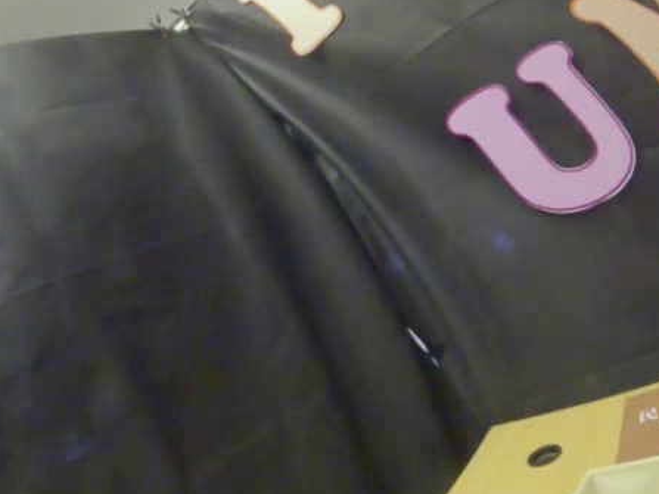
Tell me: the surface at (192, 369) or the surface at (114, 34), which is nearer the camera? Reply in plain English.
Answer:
In this photo, of the surface at (192, 369) and the surface at (114, 34), the one closer to the camera is the surface at (192, 369).
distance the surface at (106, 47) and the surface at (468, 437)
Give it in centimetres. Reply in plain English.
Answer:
A string stretched from the surface at (106, 47) to the surface at (468, 437) would measure 132.2 cm.
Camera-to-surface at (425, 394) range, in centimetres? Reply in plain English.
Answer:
From where the picture was taken, the surface at (425, 394) is about 93.0 cm away.
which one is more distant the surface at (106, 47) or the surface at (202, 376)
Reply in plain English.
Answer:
For the surface at (106, 47) versus the surface at (202, 376), the deeper object is the surface at (106, 47).
